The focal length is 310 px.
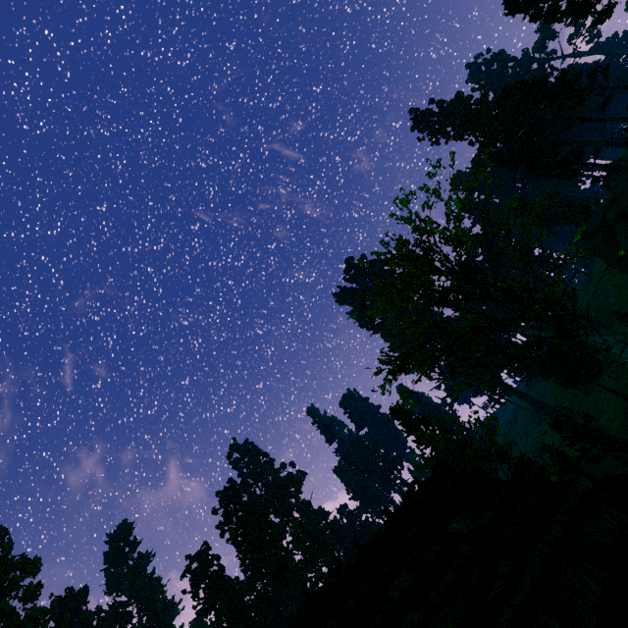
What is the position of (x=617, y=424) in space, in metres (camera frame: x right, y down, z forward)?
(35.79, 13.01, 37.00)

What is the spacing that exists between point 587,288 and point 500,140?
3643 cm

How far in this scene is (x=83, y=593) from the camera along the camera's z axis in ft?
254

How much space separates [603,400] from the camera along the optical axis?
159ft

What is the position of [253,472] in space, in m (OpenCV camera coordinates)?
(-14.23, 37.38, 74.06)

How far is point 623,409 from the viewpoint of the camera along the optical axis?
35.1 m

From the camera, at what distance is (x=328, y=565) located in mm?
66188

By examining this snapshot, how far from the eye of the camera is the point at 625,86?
36.2 m

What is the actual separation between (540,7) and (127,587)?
424 feet

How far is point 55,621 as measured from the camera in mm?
71188

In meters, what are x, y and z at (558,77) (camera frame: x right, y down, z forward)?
(31.87, -30.85, 40.88)

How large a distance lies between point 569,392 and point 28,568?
324 ft

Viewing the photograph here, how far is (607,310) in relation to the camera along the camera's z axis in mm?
54750

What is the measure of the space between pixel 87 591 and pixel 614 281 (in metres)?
134

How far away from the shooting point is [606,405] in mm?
47344

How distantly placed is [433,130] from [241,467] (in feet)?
297

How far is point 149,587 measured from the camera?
7569 centimetres
